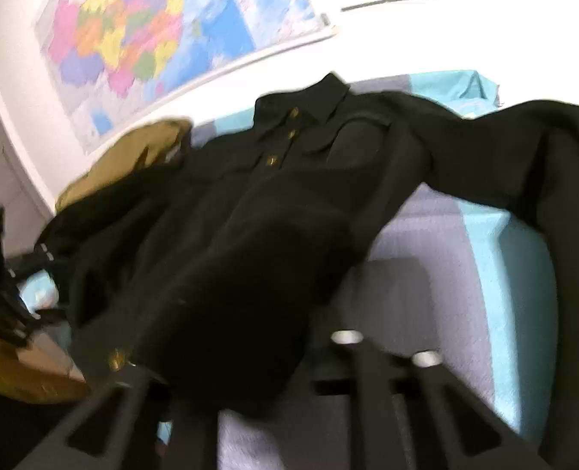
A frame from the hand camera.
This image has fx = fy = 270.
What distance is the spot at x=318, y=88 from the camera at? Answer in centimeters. 40.4 cm
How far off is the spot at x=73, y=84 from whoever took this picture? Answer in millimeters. 561 mm
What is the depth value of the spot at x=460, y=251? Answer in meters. 0.146 m
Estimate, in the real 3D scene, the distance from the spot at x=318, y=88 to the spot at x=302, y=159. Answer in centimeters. 18.6 cm
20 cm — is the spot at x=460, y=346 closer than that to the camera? Yes
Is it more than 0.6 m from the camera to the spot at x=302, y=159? No
